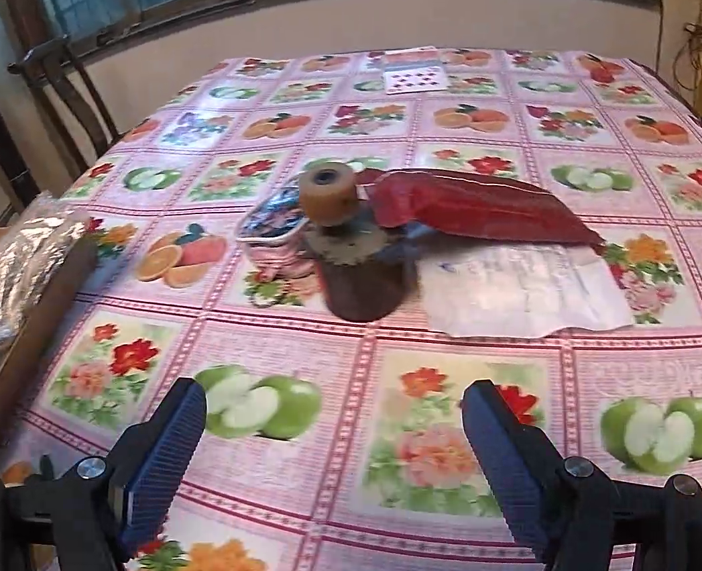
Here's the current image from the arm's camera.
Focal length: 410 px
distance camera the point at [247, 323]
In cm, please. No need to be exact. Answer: Approximately 27 centimeters.
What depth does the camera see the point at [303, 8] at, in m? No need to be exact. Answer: Maybe 1.17 meters.
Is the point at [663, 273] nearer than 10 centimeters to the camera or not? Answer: No.
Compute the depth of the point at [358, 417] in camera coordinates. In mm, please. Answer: It's roughly 214 millimeters from the lens.
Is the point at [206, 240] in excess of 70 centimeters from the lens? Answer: No.
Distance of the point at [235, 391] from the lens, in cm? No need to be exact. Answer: Looks like 23 centimeters.
